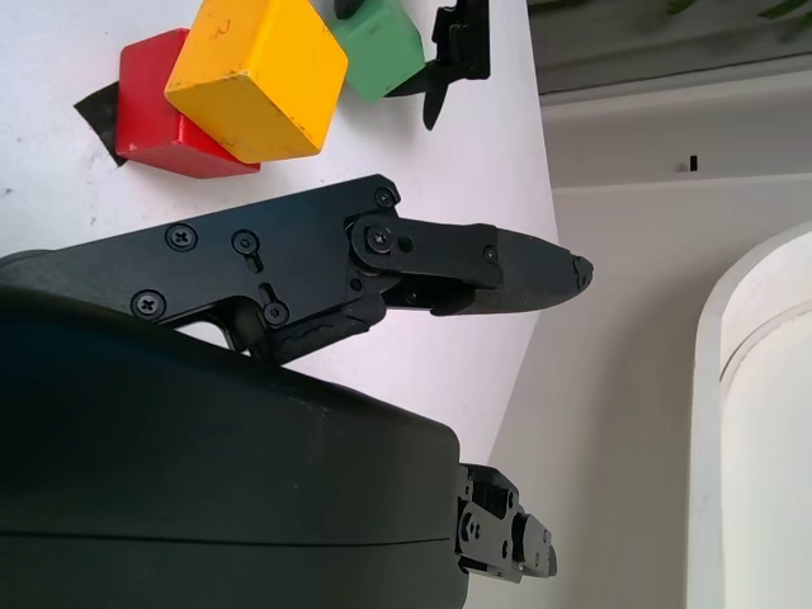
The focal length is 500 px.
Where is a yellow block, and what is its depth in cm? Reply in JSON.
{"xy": [260, 69], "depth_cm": 17.6}
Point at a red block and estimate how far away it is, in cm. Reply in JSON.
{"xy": [156, 136], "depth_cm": 21.0}
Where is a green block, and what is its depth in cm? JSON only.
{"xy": [378, 38], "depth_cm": 32.2}
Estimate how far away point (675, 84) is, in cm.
227.6
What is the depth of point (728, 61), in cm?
225.0
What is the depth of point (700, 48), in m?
2.261
